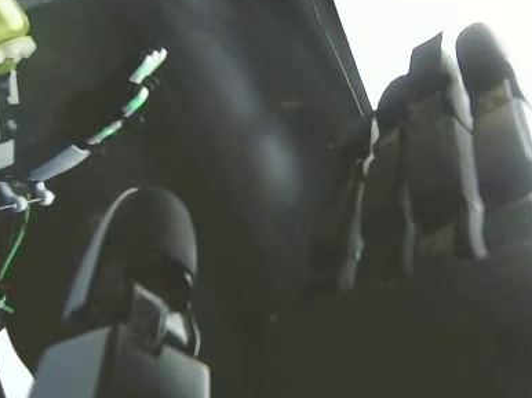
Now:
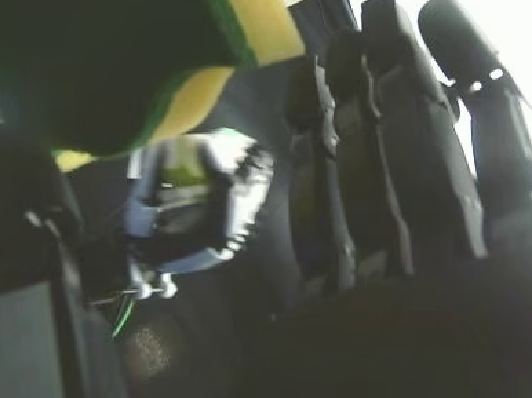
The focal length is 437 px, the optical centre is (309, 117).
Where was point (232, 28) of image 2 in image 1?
moved
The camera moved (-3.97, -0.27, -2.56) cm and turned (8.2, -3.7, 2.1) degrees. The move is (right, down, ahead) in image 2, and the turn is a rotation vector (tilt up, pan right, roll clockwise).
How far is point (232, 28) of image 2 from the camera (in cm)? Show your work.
In image 1: it moved, so can't triangulate
Estimated depth: about 9.1 cm
